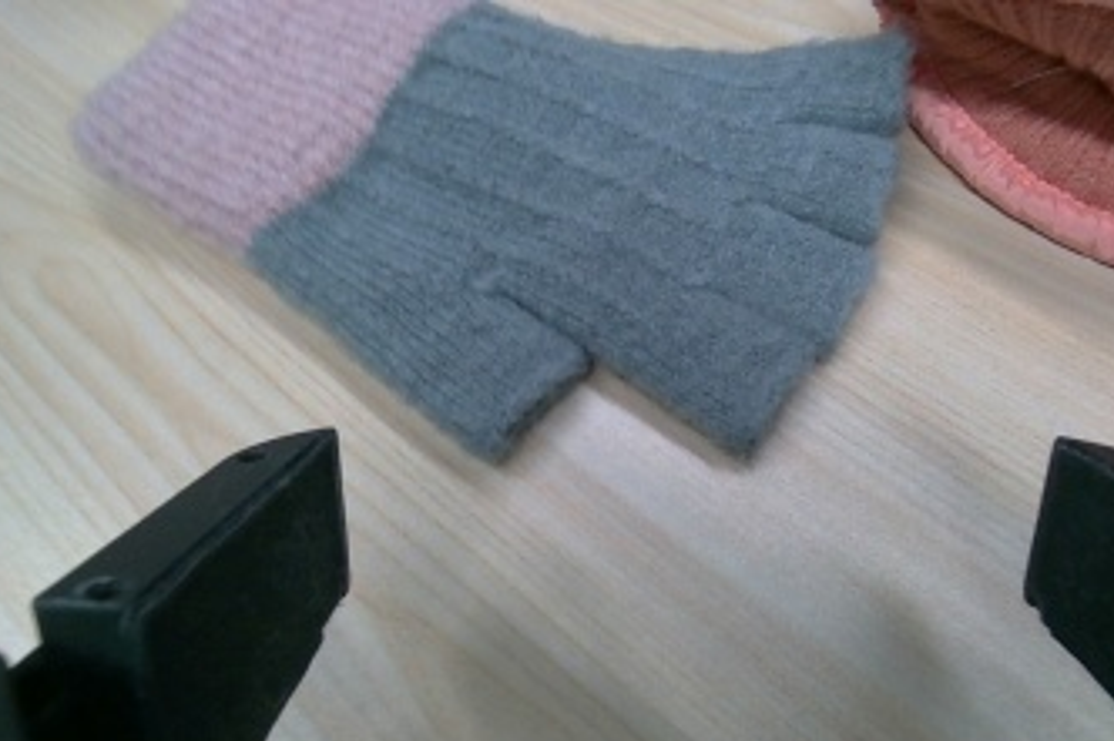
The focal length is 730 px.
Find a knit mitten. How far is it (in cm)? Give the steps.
Pixel: (531, 196)
Endpoints: (166, 205), (869, 259)
Size in the image = √((869 - 166)² + (259 - 205)²) = 705 px
Physical size ≈ 14.3 cm
Distance from the camera = focal length · physical size / size in the image = 730 · 14.3 / 705 = 14.8 cm
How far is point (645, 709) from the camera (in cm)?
10.8
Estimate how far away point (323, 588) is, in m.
0.083
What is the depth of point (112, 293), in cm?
14.6
